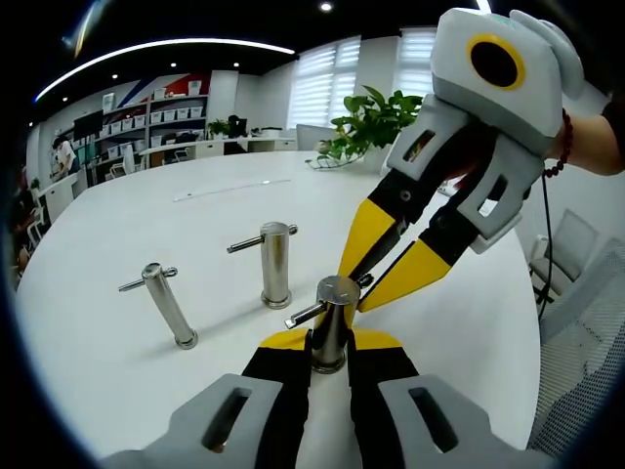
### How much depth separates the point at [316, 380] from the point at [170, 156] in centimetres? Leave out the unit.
306.5

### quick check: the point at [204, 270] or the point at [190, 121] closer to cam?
point at [204, 270]

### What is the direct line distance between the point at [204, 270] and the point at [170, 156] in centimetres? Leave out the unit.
464.9

